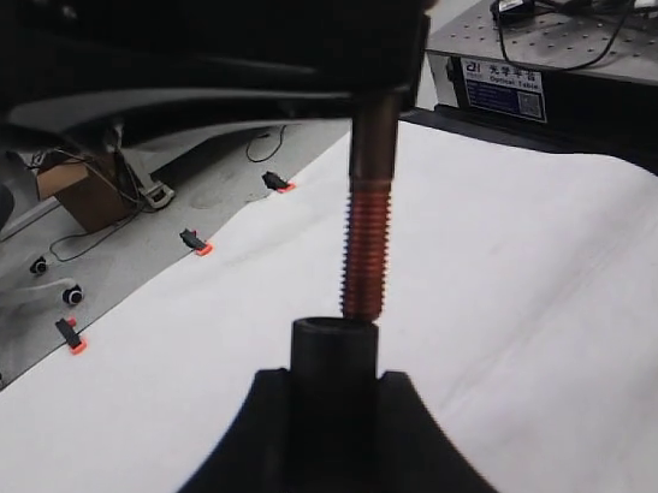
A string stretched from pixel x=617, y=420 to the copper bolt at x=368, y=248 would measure 34.0 centimeters.
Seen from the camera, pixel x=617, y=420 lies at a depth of 38.3 centimeters.
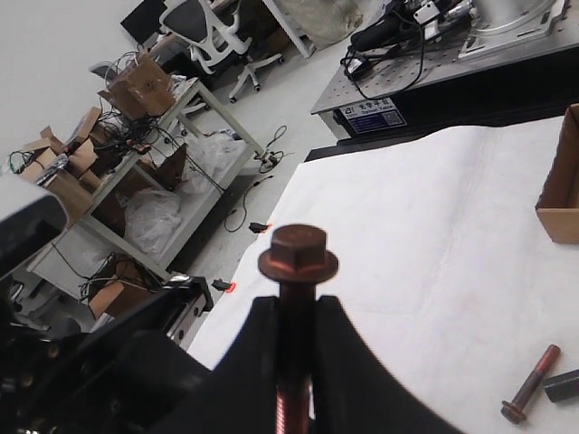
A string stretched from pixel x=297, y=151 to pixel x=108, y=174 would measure 111.3 centimeters.
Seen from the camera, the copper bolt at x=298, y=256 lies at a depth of 10.3 centimeters.
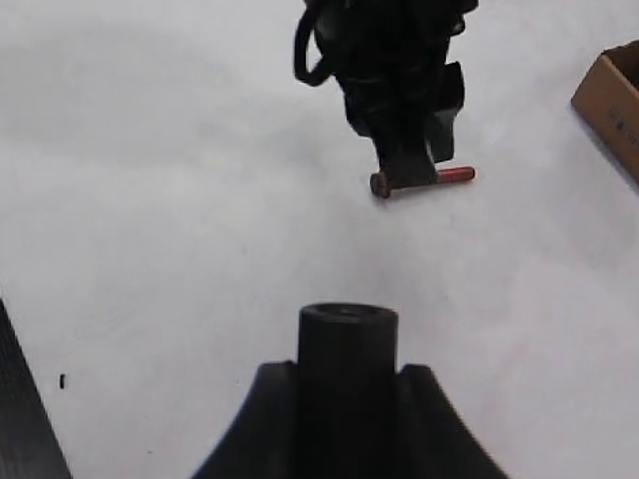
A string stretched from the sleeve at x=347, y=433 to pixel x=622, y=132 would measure 43.0 centimeters.
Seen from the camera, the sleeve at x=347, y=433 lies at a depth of 10.6 centimeters.
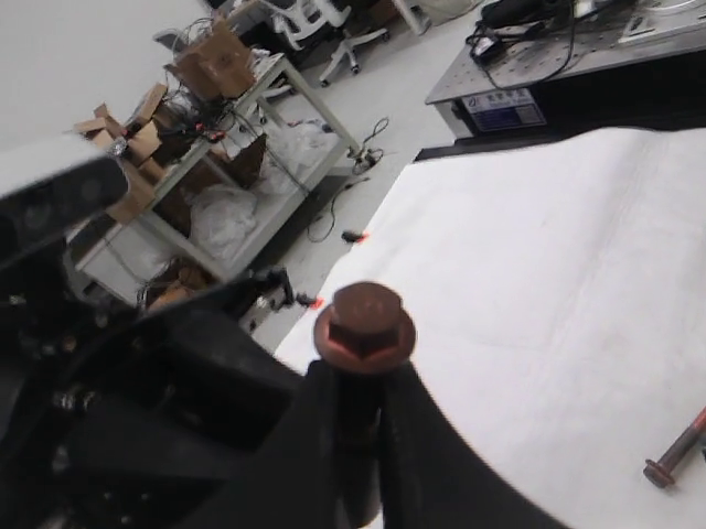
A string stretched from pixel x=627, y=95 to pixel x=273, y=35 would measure 434.1 centimeters.
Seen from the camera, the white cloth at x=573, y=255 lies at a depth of 55.8 centimeters.
